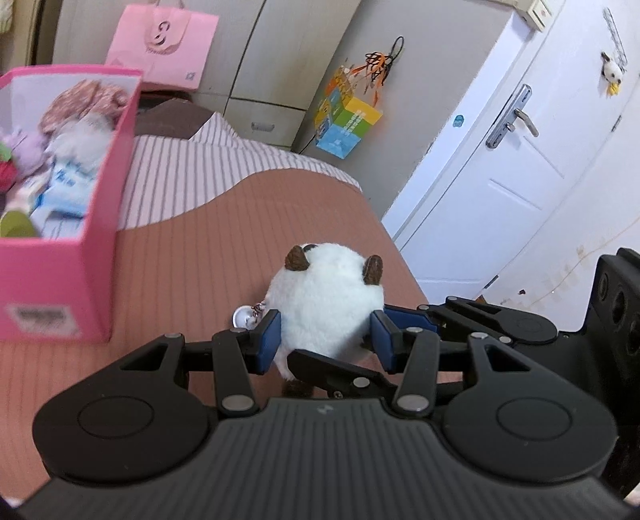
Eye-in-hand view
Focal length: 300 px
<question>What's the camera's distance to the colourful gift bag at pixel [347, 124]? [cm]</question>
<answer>About 79.6 centimeters from the camera.</answer>
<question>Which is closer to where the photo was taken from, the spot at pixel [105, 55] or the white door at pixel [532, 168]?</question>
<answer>The spot at pixel [105, 55] is in front.</answer>
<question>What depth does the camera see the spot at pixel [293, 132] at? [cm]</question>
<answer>About 124.3 centimeters from the camera.</answer>
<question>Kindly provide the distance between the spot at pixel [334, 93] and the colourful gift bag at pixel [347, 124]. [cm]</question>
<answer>It's about 15.7 centimeters.</answer>
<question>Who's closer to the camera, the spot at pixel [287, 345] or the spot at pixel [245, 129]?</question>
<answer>The spot at pixel [287, 345] is closest.</answer>
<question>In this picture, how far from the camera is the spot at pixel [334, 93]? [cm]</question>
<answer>Looks like 85.7 centimeters.</answer>
